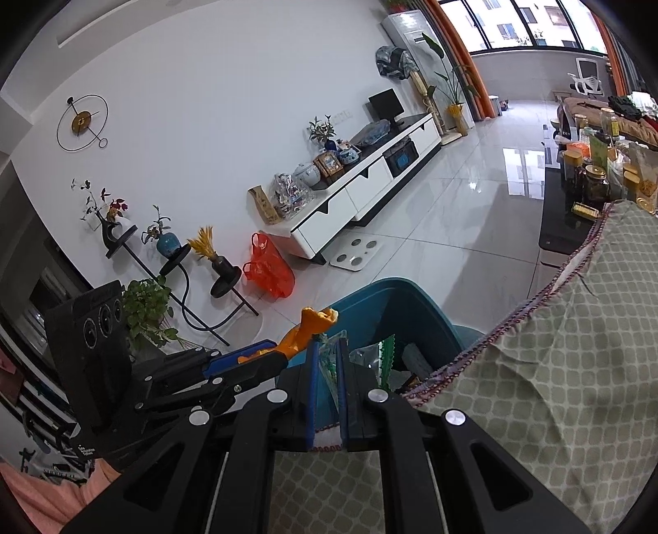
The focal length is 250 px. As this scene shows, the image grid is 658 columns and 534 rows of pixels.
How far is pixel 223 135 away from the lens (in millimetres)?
1333

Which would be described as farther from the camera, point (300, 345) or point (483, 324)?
point (483, 324)

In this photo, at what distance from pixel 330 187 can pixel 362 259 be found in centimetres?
51.4

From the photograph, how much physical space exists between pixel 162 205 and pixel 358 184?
1.286 m

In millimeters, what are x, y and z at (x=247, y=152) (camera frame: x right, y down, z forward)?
(-520, -869, 1461)

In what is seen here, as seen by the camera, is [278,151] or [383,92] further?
[383,92]

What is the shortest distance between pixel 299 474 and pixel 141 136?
1720mm

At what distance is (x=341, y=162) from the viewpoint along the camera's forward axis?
1690mm

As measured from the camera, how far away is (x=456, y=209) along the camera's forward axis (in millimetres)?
1405

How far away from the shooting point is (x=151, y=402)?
120mm

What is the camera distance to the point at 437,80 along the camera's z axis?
196.7 centimetres

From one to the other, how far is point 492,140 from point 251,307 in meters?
2.691

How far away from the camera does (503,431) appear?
0.295ft

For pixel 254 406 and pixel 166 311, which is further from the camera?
pixel 166 311

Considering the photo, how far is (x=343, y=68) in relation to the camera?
169.6 cm

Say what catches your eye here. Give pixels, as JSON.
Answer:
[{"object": "checked cloth", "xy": [555, 369]}]

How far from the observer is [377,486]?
0.104 meters

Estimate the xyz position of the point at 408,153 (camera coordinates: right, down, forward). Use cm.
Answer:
(70.2, -110.0, 185.3)
